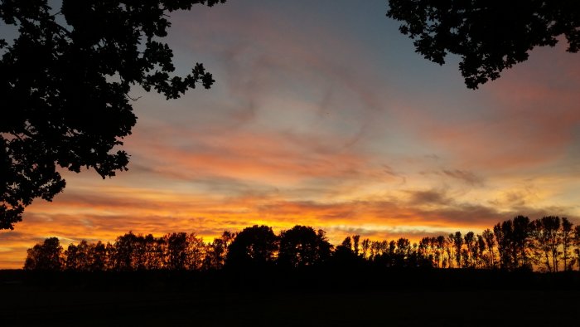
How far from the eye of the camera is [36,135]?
1066 centimetres

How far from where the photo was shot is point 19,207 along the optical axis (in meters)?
15.8

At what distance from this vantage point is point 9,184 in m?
12.1

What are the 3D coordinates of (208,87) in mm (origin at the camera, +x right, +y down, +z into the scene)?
(-2030, -1885, 10539)

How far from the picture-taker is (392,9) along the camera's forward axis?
459 inches

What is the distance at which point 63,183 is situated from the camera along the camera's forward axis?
13688 millimetres

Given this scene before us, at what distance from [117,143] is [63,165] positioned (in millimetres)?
1534

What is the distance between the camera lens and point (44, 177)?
12.6 meters

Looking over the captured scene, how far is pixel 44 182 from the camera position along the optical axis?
1305 centimetres

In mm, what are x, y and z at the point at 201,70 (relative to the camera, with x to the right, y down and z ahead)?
(-2178, -2280, 10461)

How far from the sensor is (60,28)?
9617 millimetres

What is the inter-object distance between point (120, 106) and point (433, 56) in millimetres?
8212

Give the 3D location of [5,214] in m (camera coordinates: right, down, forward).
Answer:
(-10.45, 1.87, 15.55)

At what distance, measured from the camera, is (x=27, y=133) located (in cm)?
1047
